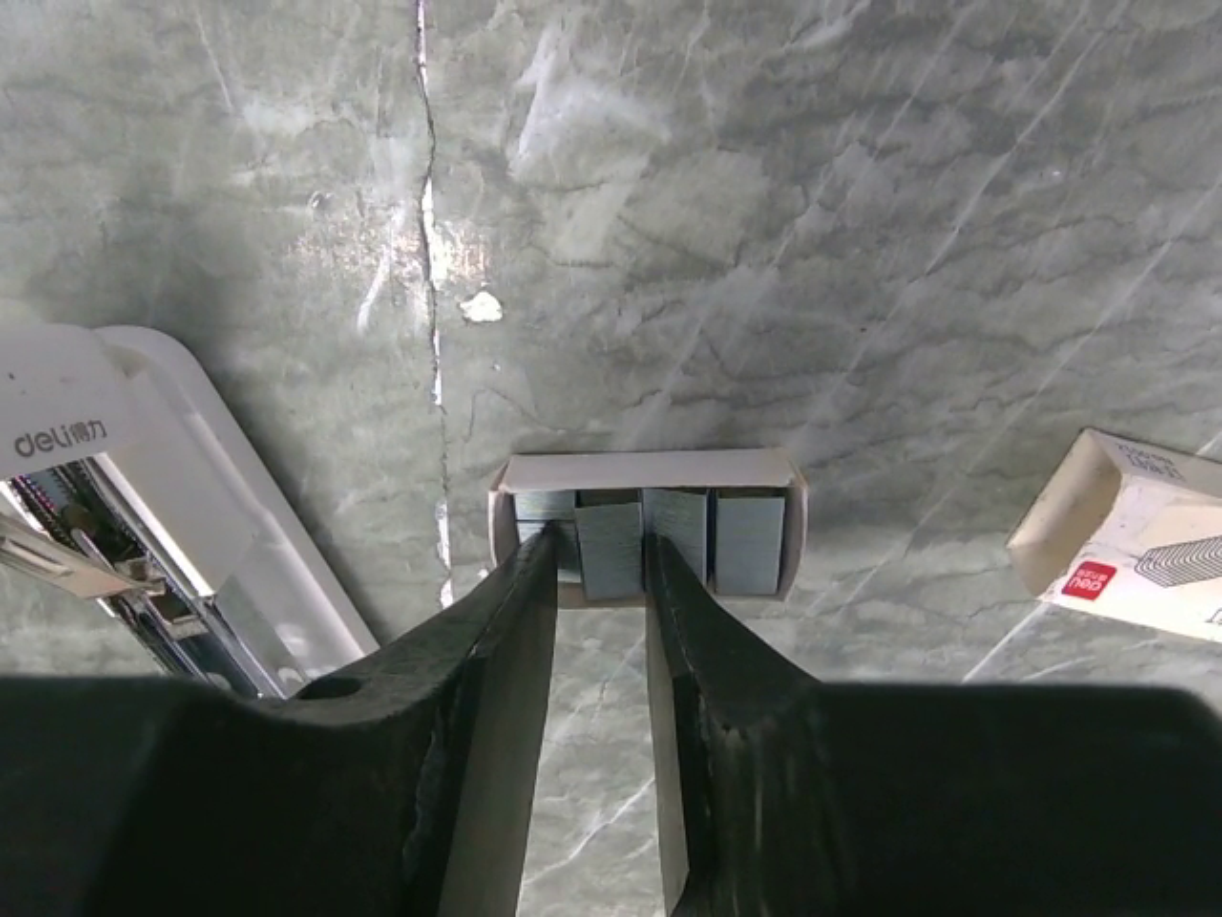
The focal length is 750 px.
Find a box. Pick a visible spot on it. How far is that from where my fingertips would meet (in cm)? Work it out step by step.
Where the fingertips would meet: at (597, 548), depth ≈ 14.9 cm
Box: at (1117, 543), depth ≈ 14.0 cm
Forward = object depth − fingertip depth = 14.0 − 14.9 = -0.9 cm
Right of the fingertips ≈ 9.8 cm
Down from the fingertips ≈ -0.2 cm
Total distance = √(forward² + right² + down²) = √((-0.9)² + 9.8² + (-0.2)²) = 9.8 cm
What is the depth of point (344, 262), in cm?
12.8
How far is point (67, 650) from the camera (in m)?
0.178
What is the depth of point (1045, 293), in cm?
13.1
